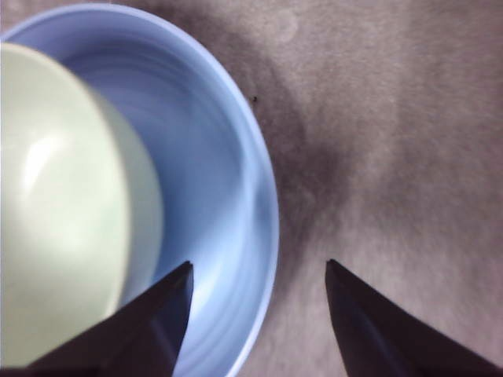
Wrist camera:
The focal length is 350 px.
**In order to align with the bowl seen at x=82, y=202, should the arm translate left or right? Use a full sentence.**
In the photo, the bowl seen at x=82, y=202 is found to the left of the gripper.

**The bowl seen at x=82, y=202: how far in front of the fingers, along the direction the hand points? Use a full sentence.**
Ignoring sideways offset, the bowl seen at x=82, y=202 is ahead of the fingertips along the gripper's axis by 2.5in.

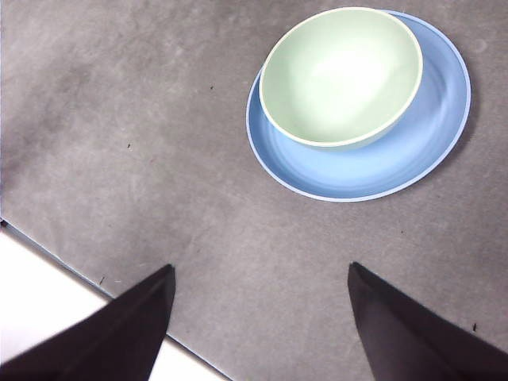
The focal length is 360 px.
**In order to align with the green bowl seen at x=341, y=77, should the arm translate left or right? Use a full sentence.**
In the photo, the green bowl is found to the right of the gripper.

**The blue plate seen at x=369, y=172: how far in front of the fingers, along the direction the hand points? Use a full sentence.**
Ignoring sideways offset, the blue plate is ahead of the fingertips along the gripper's axis by 8.1in.

